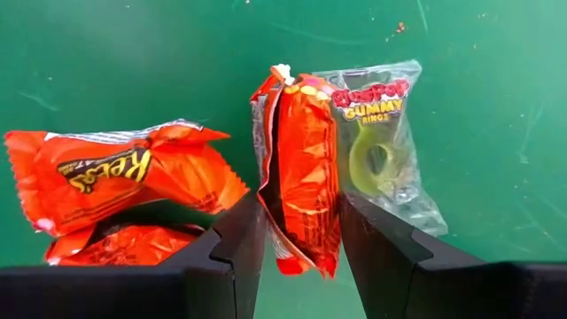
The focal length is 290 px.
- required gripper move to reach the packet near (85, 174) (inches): left: 3.0 / up: 0.7 / back: 0.4
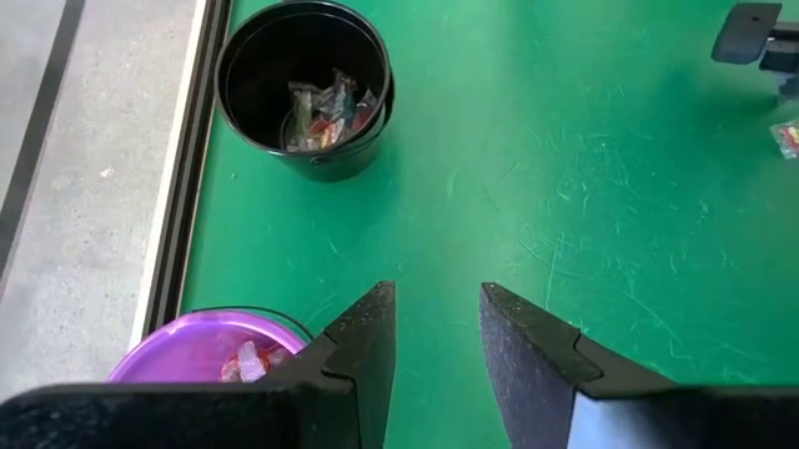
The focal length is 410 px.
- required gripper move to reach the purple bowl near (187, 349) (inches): left: 6.7 / down: 5.1 / forward: 5.9
